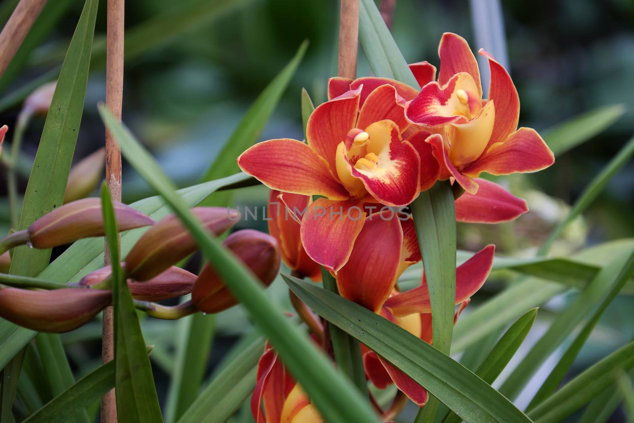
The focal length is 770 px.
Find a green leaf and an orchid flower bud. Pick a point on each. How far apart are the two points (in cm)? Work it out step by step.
Green leaf: pixel (438, 255), depth ≈ 27.6 cm
Orchid flower bud: pixel (81, 222), depth ≈ 26.6 cm
Difference across the image ≈ 12.6 cm
Depth difference = 27.6 - 26.6 = 1.0 cm
Straight-line distance = sqrt(difference across the image^2 + depth difference^2) = sqrt(12.6^2 + 1.0^2) = 12.6 cm
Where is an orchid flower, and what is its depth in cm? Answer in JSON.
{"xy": [396, 307], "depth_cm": 30.8}
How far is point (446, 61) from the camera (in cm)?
30.9
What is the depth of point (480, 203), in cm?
32.0
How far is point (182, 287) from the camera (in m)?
0.286
